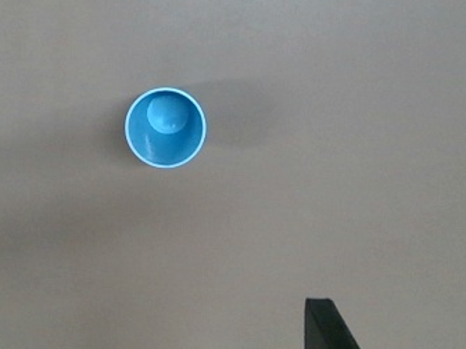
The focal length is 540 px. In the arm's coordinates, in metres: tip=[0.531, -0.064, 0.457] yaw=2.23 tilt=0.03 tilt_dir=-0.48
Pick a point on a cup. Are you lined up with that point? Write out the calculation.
Cup: at (165, 126)
Spot straight below the gripper: (179, 116)
Offset right in the image ~ -0.016 m
Offset up in the image ~ -0.011 m
Image right, in the arm's axes = (cos(yaw), sin(yaw)) = (cos(2.23), sin(2.23)) = (-0.612, 0.790)
Image up, in the arm's axes = (-sin(yaw), cos(yaw)) = (-0.790, -0.612)
Move = offset right * image right + offset up * image up = -0.016 * (-0.612, 0.790) + (-0.011) * (-0.790, -0.612) = (0.018, -0.006) m
Goal = tip + move = (0.531, -0.064) + (0.018, -0.006) = (0.549, -0.070) m
Length of the move = sqrt(0.018**2 + (-0.006)**2) = 0.019 m
Lined up (within 0.02 m)? 0.019 < 0.02, so yes
